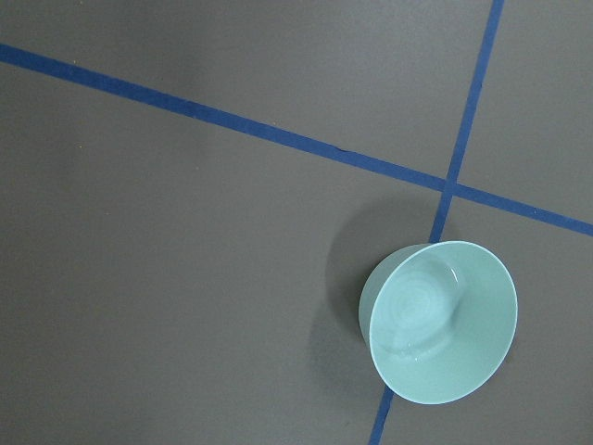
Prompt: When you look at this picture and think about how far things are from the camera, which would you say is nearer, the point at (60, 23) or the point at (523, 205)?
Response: point at (60, 23)

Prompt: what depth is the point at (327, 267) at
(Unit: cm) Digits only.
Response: 32.0

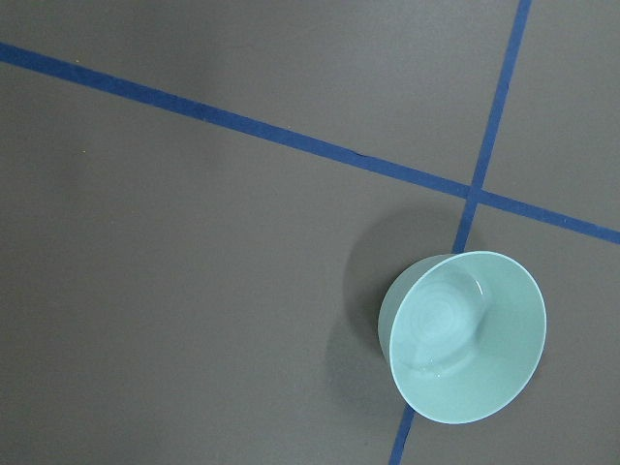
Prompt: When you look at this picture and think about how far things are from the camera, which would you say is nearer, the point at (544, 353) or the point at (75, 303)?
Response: point at (75, 303)

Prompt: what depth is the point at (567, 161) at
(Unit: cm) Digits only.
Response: 34.8

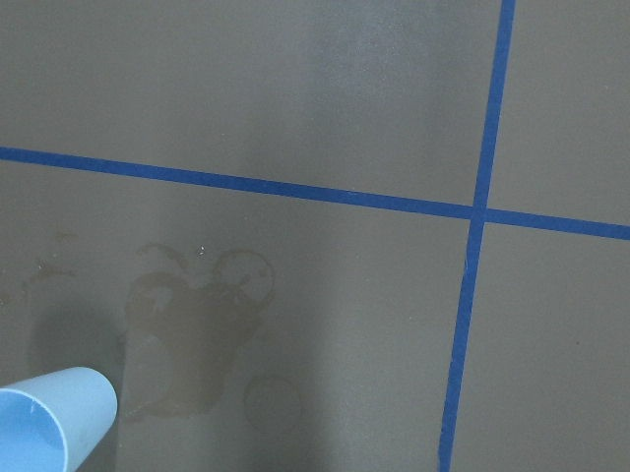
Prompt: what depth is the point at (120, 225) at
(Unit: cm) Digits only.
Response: 34.5

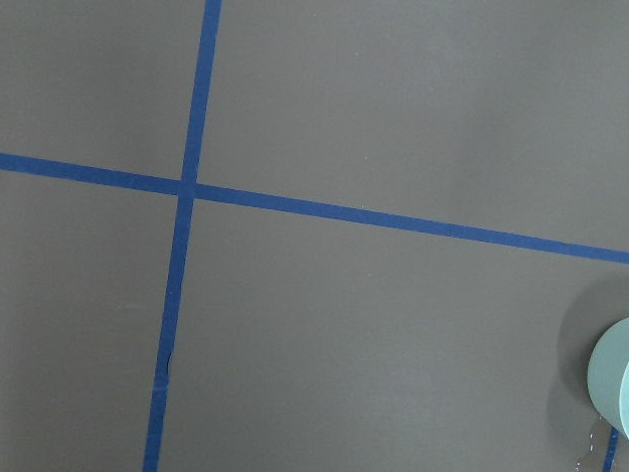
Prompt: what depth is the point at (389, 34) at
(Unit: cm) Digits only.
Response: 33.3

